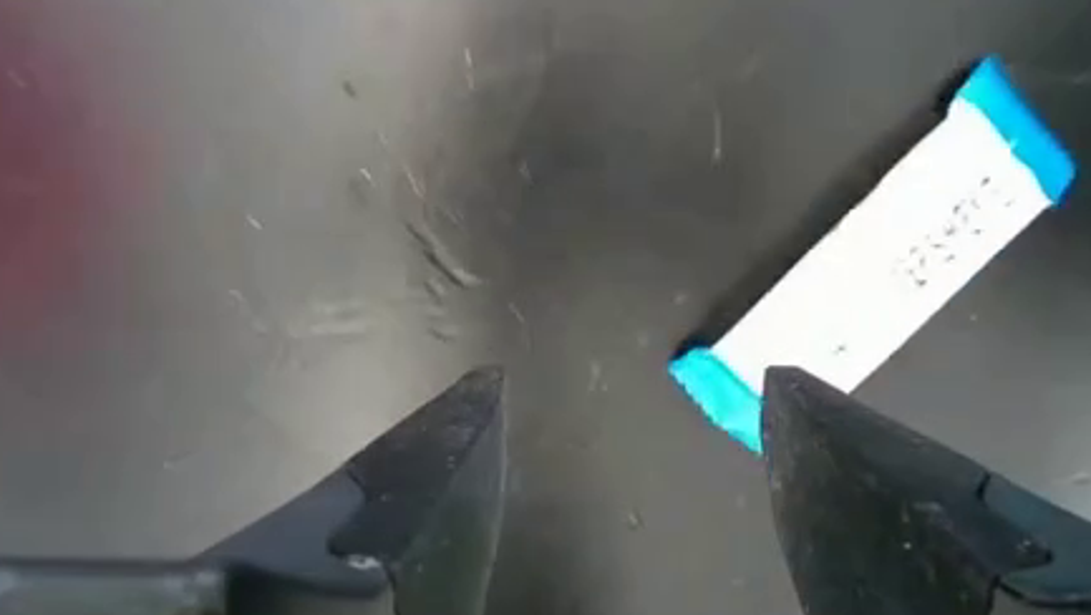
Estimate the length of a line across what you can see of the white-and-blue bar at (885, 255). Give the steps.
Real size ≈ 9.8 cm
Opposite edges: (713, 423), (1034, 111)
Apparent size = sqrt((1034 - 713)^2 + (423 - 111)^2) = 448 px
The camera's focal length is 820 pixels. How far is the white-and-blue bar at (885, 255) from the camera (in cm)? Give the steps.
Depth = focal length * real size / apparent size = 820 * 9.8 / 448 = 17.9 cm
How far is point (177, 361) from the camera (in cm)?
18.4
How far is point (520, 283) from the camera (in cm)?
18.2
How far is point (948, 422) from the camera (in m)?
0.193
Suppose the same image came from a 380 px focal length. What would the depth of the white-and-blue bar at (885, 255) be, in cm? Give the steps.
Depth = focal length * real size / apparent size = 380 * 9.8 / 448 = 8.3 cm
